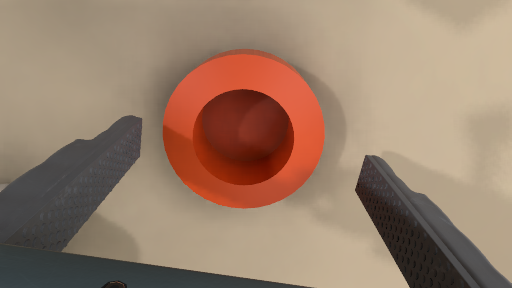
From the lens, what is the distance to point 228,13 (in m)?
0.216

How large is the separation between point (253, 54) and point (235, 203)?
0.296 ft

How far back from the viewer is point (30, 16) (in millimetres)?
217

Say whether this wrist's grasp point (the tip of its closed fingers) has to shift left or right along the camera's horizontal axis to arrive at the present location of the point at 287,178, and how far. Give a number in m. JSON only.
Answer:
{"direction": "right", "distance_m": 0.021}

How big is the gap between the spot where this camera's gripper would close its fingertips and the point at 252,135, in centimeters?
3.7

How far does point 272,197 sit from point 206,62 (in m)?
0.089

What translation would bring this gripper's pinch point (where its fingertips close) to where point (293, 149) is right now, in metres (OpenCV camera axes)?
(0.024, -0.003, -0.003)

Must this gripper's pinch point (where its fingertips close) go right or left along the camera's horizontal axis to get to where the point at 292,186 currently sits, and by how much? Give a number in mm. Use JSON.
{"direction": "right", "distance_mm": 24}

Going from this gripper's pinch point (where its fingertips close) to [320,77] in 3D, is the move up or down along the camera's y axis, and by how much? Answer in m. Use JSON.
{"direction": "up", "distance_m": 0.049}

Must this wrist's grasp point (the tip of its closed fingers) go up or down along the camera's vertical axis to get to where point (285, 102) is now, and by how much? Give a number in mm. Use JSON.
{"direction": "up", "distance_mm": 29}

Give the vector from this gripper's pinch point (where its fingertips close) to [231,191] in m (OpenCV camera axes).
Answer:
(-0.013, 0.022, 0.008)

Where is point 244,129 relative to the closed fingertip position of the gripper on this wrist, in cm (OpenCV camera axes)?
(-0.6, -1.6, 3.3)

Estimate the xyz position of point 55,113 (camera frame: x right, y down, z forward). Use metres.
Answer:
(-0.133, -0.020, 0.238)

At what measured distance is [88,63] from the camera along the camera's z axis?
227mm

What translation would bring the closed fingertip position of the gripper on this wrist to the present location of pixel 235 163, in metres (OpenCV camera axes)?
(-0.012, 0.007, 0.034)

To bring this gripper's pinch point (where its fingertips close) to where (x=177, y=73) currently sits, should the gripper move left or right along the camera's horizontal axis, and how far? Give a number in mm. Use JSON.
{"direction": "left", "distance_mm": 48}

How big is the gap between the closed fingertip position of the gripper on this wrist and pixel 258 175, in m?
0.020

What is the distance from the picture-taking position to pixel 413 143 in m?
0.244

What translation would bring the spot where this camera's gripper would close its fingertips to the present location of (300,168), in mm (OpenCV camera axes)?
(28, 8, 4)

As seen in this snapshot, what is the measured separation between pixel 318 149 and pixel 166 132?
0.291 ft
